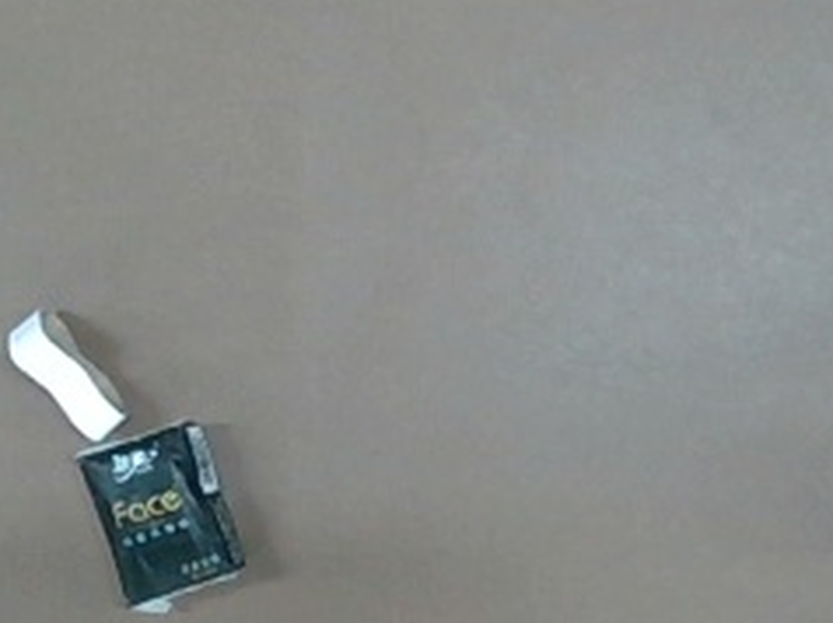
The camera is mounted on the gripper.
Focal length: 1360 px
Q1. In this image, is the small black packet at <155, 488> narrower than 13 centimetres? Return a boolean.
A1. True

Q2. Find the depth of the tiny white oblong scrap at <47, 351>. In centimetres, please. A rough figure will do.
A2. Around 61 centimetres

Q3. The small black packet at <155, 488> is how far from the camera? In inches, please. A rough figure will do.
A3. Around 24 inches

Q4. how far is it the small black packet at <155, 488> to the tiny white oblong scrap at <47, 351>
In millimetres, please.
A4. Around 79 millimetres

